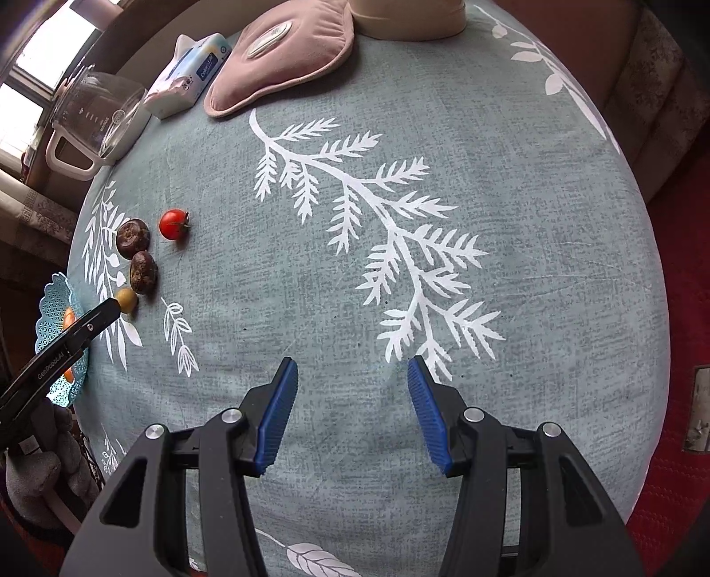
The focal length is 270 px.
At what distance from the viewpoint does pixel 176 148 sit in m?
0.23

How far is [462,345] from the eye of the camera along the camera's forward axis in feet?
0.44

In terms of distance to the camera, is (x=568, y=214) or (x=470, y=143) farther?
(x=470, y=143)

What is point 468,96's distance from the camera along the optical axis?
0.15m

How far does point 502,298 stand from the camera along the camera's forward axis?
13.0 cm

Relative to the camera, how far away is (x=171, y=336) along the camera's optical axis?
0.630ft

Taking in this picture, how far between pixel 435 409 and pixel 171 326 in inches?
8.37

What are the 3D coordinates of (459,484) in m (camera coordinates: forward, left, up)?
(0.120, -0.061, -0.110)

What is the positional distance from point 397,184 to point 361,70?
126mm

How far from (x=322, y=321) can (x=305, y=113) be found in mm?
163

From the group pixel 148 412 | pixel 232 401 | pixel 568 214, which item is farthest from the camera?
pixel 148 412

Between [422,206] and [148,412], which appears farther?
[148,412]

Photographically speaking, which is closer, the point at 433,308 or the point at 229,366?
the point at 433,308

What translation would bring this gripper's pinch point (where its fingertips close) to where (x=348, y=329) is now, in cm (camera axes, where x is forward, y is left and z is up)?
(2.2, 0.4, 1.6)

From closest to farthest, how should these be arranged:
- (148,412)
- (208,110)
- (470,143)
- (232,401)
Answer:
(470,143), (232,401), (148,412), (208,110)

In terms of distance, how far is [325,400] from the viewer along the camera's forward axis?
5.86 inches

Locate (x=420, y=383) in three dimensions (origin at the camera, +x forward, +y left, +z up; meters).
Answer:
(0.100, -0.026, -0.035)

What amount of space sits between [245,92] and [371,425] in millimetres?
288

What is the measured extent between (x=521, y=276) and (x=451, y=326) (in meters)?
0.05

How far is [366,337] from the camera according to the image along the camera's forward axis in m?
0.15

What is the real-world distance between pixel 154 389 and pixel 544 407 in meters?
0.30

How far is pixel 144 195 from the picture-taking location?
238 millimetres

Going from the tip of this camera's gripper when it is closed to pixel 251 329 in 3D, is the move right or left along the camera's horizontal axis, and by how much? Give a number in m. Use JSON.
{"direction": "left", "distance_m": 0.068}

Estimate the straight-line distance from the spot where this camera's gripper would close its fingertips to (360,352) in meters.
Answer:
0.02

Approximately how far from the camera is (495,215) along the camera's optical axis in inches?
5.35

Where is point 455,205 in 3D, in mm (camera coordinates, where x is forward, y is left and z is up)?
(145, -60, 50)

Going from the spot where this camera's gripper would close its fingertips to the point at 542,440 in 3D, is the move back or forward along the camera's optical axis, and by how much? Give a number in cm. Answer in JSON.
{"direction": "back", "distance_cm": 7.1}
